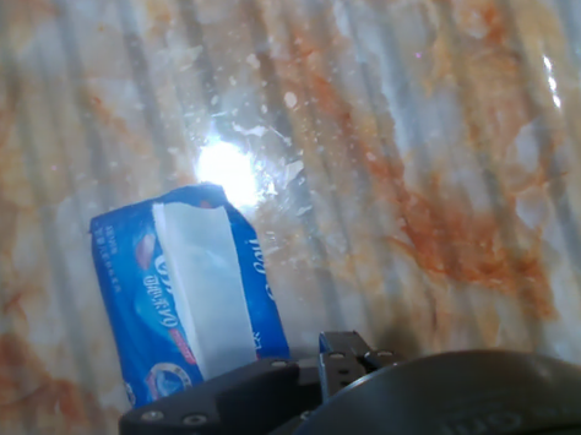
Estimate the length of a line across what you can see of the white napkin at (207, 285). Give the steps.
Real size ~ 4.2 cm
Edges: (174, 293), (241, 277)
Size in the image = sqrt((241 - 174)**2 + (293 - 277)**2) = 69 px
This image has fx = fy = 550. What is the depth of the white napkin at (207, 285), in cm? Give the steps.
Depth = focal length * real size / size in the image = 550 * 4.2 / 69 = 33.5 cm
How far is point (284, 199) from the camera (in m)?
0.402
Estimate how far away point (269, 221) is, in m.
0.401
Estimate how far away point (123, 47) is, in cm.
40.5
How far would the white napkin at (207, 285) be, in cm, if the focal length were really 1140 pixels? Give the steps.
Depth = focal length * real size / size in the image = 1140 * 4.2 / 69 = 69.4 cm
